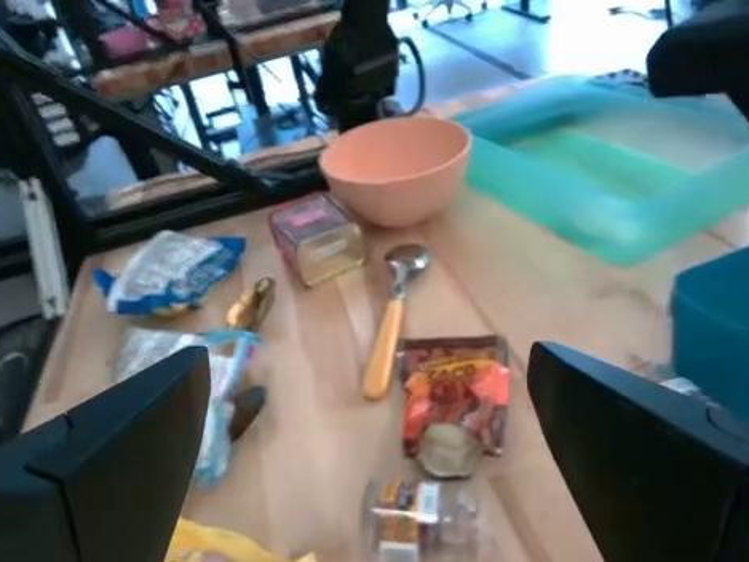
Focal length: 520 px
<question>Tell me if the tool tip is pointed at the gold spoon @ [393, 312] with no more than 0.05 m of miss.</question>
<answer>No.</answer>
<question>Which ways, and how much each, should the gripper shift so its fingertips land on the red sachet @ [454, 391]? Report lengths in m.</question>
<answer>right by 0.065, down by 0.123, forward by 0.187</answer>
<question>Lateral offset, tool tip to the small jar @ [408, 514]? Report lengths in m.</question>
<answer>right by 0.025</answer>
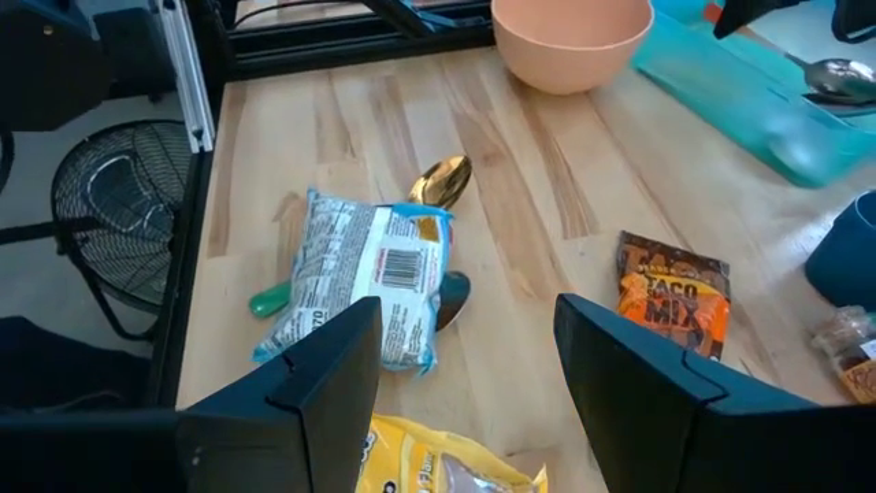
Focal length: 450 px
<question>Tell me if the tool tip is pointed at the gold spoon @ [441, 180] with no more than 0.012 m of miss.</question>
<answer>No.</answer>
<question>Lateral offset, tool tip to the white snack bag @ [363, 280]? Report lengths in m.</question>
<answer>left by 0.054</answer>
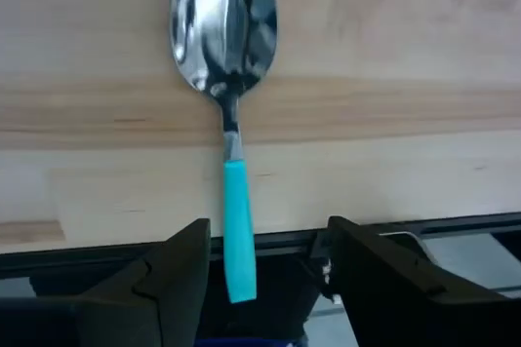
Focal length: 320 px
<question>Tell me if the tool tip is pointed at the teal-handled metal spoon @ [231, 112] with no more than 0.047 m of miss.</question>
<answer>Yes.</answer>
